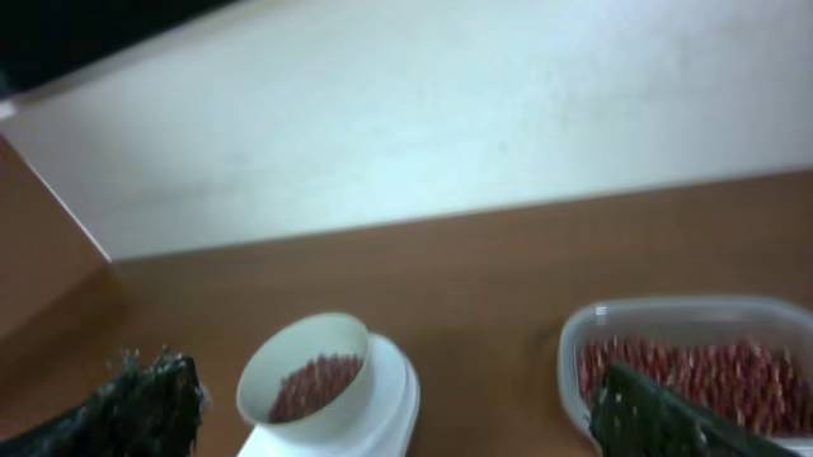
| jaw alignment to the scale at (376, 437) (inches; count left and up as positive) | 0.9, -8.6 |
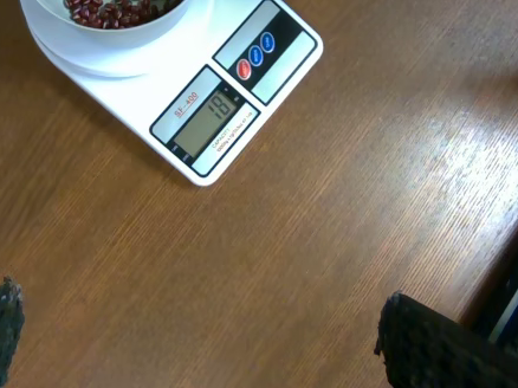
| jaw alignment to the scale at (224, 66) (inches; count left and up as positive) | -0.5, 0.7 |
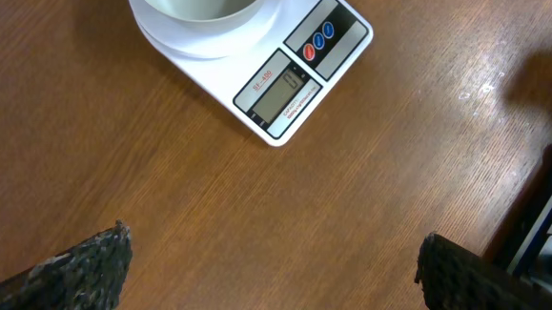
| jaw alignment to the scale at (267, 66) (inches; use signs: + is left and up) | 0.4, 0.3 |
